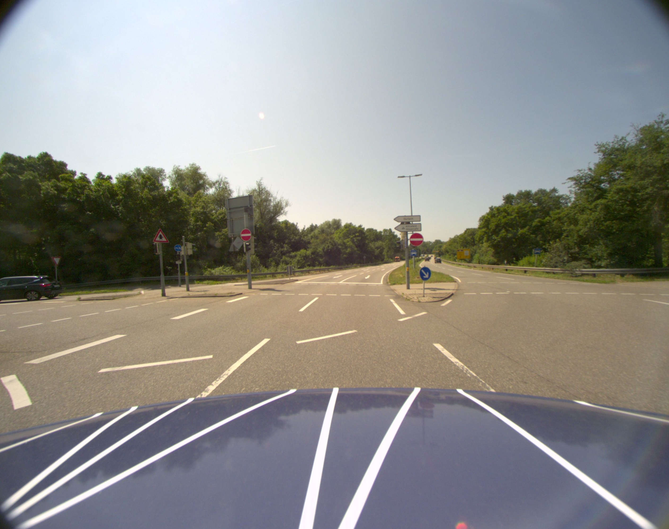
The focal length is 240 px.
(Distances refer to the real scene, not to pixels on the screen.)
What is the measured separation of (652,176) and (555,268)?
835 centimetres

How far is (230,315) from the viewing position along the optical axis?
7.92 metres

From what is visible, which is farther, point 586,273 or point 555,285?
point 586,273

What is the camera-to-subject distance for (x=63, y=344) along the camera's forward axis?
17.5 feet

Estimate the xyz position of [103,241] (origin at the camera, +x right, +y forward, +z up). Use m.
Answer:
(-22.77, 23.94, 2.20)

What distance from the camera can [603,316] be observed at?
676 centimetres

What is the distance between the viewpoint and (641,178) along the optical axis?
1593 centimetres

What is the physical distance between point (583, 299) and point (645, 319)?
3.55 m

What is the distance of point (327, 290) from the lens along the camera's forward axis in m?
14.5

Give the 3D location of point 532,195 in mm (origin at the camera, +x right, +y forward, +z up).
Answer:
(44652, 54294, 15449)

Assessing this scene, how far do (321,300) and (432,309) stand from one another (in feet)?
15.1

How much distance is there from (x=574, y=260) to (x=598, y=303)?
55.8ft

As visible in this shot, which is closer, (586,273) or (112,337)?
(112,337)

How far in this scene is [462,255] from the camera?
54476 millimetres

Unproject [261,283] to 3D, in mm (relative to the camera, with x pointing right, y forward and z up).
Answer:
(-6570, 21770, -1695)

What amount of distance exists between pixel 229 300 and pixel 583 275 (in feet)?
81.6

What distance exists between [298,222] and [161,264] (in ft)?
90.5

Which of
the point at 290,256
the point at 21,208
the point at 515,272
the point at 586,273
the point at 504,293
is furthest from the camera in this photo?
the point at 290,256

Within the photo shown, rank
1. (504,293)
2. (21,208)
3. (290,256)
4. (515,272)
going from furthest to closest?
(290,256), (515,272), (21,208), (504,293)

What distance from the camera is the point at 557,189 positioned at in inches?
2053

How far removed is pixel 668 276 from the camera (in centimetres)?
1635

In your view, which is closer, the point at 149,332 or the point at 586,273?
the point at 149,332

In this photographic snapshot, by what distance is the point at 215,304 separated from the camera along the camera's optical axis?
10195 mm
